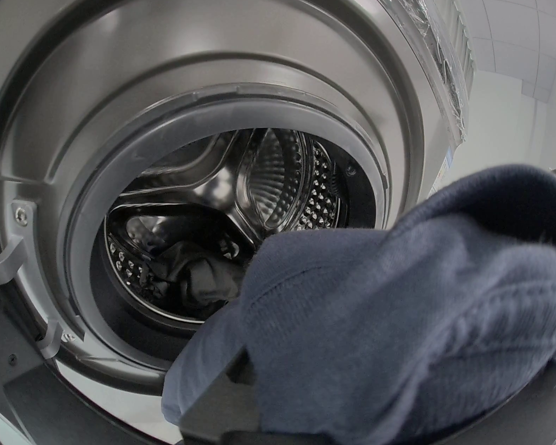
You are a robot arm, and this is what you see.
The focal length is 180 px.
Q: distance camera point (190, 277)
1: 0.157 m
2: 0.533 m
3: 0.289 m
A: 3
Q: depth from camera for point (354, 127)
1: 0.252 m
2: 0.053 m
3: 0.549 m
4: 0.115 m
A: 4
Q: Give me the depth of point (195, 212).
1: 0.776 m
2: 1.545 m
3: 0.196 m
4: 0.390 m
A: 4
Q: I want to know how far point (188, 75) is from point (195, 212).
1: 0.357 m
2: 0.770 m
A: 1
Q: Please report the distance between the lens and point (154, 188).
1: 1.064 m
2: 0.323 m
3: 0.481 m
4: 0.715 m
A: 2
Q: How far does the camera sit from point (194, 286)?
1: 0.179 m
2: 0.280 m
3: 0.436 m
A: 2
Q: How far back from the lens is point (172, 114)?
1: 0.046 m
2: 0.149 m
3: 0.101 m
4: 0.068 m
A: 4
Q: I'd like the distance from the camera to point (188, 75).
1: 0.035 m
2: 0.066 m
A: 2
